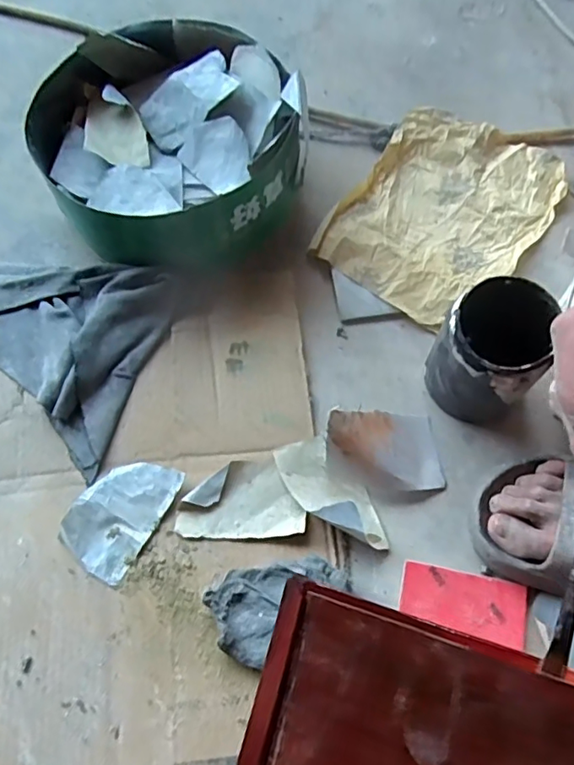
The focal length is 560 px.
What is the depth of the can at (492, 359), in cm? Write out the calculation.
Endpoints: (546, 291), (437, 405)
Physical size ≈ 13.8 cm
Apparent size = √((546 - 437)² + (405 - 291)²) = 158 px
Distance = focal length × physical size / apparent size = 560 × 13.8 / 158 = 48.9 cm
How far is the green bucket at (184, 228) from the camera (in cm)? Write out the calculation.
Endpoints: (24, 137), (299, 137)
Physical size ≈ 29.2 cm
Apparent size = 299 - 24 = 275 px
Distance = focal length × physical size / apparent size = 560 × 29.2 / 275 = 59.5 cm
